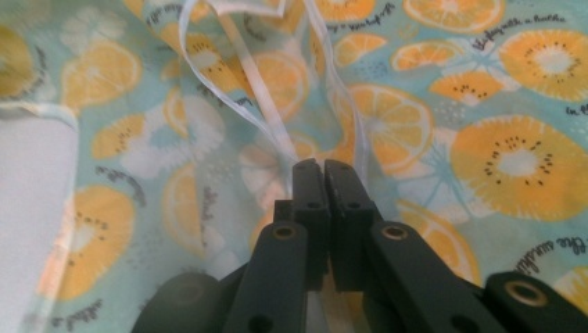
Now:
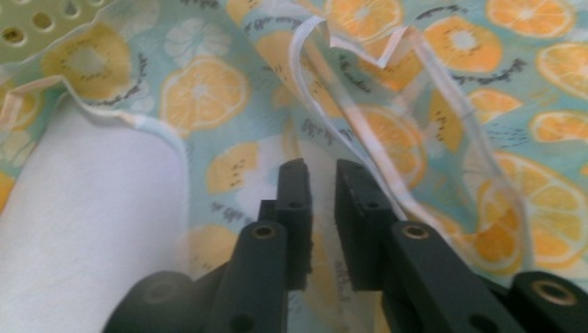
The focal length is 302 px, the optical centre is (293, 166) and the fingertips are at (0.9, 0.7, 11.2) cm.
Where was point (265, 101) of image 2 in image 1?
[154, 77]
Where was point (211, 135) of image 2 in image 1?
[99, 109]
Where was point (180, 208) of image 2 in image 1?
[70, 176]
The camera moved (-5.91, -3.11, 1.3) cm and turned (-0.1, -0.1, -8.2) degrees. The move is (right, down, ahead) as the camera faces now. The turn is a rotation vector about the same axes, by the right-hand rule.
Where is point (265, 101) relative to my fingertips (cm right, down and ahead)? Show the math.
In image 1: (154, 77)
Lens distortion: small
Corrected for the turn = (154, 77) rotated by (0.1, 0.1, 8.2) degrees = (169, 58)
Shift in x = 169 - 265 = -96 px
Pixels from centre = 169 - 293 = -124 px
Depth = (focal length * move right - pixels from centre * move ahead) / shift = (302 * (-5.91) - (-124) * 1.3) / (-96) = (-1784.82 - (-161.2)) / (-96) = -1623.62 / (-96) = 16.9 cm
Right of the camera = (x - centre x) * depth / focal length = (265 - 293) * 16.9 / 302 = -1.6 cm
Down from the camera = (y - centre y) * depth / focal length = (101 - 166) * 16.9 / 302 = -3.6 cm
Offset = (right, down, depth) - fingertips = (-1.6, -3.6, 16.9) - (0.9, 0.7, 11.2) = (-2.5, -4.3, 5.7) cm
Between the fingers? no
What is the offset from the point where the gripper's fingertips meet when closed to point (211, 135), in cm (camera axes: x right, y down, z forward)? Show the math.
In image 1: (99, 109)
Lens distortion: small
Corrected for the turn = (99, 109) rotated by (0.1, 0.1, 8.2) degrees = (110, 81)
Shift in x = 110 - 211 = -101 px
Pixels from centre = 110 - 293 = -183 px
Depth = (focal length * move right - pixels from centre * move ahead) / shift = (302 * (-5.91) - (-183) * 1.3) / (-101) = (-1784.82 - (-237.9)) / (-101) = -1546.92 / (-101) = 15.3 cm
Right of the camera = (x - centre x) * depth / focal length = (211 - 293) * 15.3 / 302 = -4.2 cm
Down from the camera = (y - centre y) * depth / focal length = (135 - 166) * 15.3 / 302 = -1.6 cm
Offset = (right, down, depth) - fingertips = (-4.2, -1.6, 15.3) - (0.9, 0.7, 11.2) = (-5.1, -2.3, 4.1) cm
Between the fingers? no
